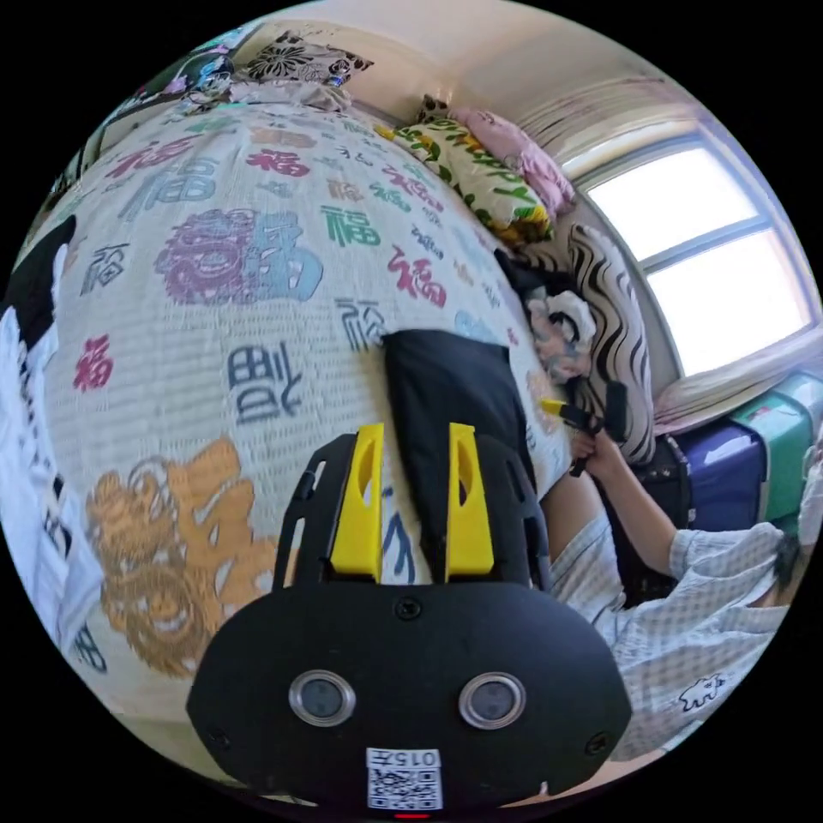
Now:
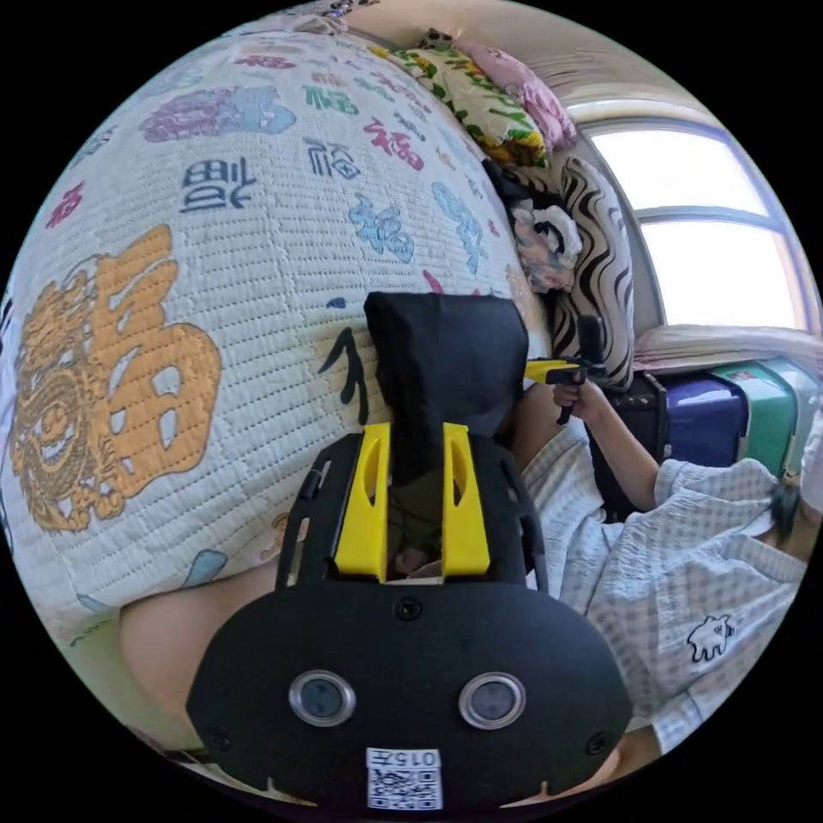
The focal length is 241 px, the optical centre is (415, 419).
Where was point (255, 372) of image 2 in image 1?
hidden
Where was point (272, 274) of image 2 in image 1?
hidden
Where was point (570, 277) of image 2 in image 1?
[587, 362]
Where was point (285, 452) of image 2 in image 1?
hidden
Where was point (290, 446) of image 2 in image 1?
hidden
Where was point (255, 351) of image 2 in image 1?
hidden
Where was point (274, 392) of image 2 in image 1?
hidden
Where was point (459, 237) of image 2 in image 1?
hidden
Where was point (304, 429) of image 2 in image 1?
hidden
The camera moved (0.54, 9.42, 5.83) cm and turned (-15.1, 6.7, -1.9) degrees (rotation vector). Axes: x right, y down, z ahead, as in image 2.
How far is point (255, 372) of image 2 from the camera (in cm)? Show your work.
Match in image 1: hidden, so can't triangulate
Estimated depth ≈ 12.0 cm
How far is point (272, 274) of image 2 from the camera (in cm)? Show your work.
Match in image 1: hidden, so can't triangulate
Estimated depth ≈ 12.3 cm
